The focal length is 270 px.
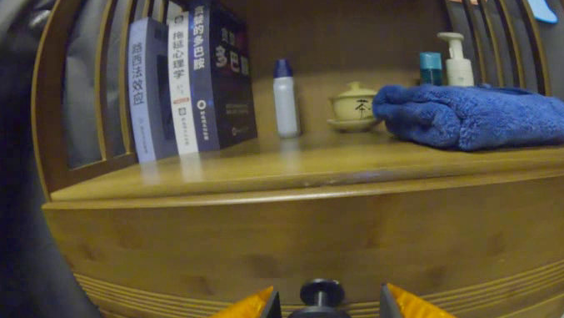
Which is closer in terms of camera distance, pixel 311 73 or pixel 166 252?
pixel 166 252

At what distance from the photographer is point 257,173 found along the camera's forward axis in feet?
0.57

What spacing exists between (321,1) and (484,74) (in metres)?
0.34

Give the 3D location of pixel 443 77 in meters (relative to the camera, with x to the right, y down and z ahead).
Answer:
(0.257, -0.165, 0.377)

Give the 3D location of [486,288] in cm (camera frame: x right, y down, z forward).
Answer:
(13.7, 9.9, 12.6)

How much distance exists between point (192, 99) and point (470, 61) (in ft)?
1.46

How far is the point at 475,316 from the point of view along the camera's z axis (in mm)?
126

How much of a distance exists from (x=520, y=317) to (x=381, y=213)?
169 mm

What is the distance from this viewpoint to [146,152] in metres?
0.36

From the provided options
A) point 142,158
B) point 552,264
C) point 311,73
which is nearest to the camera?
point 552,264

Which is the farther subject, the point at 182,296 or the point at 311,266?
the point at 182,296

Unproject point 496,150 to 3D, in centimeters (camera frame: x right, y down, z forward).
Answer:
(15.5, -1.2, 15.6)

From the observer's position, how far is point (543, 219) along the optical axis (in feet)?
0.38

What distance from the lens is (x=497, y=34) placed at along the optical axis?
0.866 feet

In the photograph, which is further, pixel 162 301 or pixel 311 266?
pixel 162 301

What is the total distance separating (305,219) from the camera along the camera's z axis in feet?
0.47

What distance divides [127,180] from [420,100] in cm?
27.2

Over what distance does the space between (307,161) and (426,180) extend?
0.286ft

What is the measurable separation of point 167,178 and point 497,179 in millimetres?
229

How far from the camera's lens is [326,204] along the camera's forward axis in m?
0.14

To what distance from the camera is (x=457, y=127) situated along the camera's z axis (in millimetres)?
162

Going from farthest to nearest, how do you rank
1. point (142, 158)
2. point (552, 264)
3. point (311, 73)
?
point (311, 73)
point (142, 158)
point (552, 264)

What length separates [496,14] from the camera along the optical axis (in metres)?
0.26
